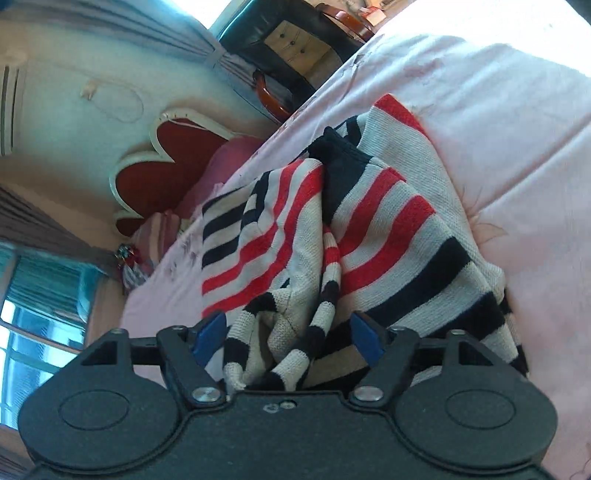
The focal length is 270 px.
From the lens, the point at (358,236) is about 19.7 cm away.
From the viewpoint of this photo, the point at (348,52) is 97.5 cm away.
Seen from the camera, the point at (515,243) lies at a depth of 12.1 cm.
